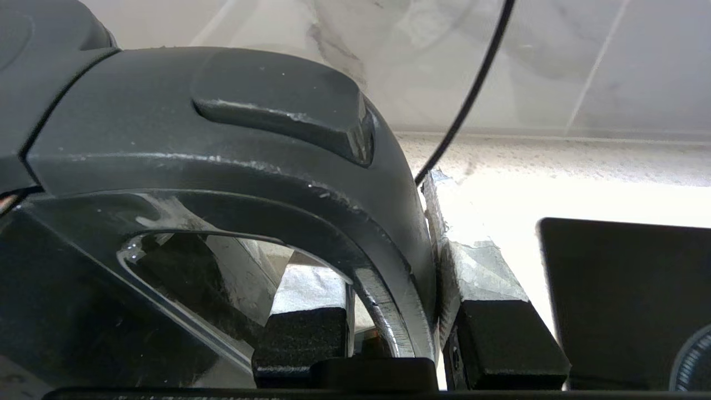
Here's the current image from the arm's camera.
Where along the depth axis is the spot at x=669, y=330, counting from the camera (inches)? Tell me briefly.
Answer:
It's about 11.1 inches away.
Could you estimate how far the spot at x=674, y=129 is from the camera (inches)? Tell me briefly.
Answer:
Depth: 13.1 inches.
Can you measure the spot at x=482, y=153 to the spot at x=669, y=330 (inches)? Tell me briefly.
Answer:
They're about 9.7 inches apart.
The spot at x=421, y=148 vs the spot at x=562, y=280: is the first one nearer the camera? (yes/no)
Answer:
No.
How much distance separates the camera from the spot at x=482, y=153 (inches)? Tell me briefly.
Answer:
About 17.4 inches.
How far into the scene is the spot at x=511, y=356, counting from the camera (inches)? Tell me briefly.
Answer:
Depth: 2.8 inches.
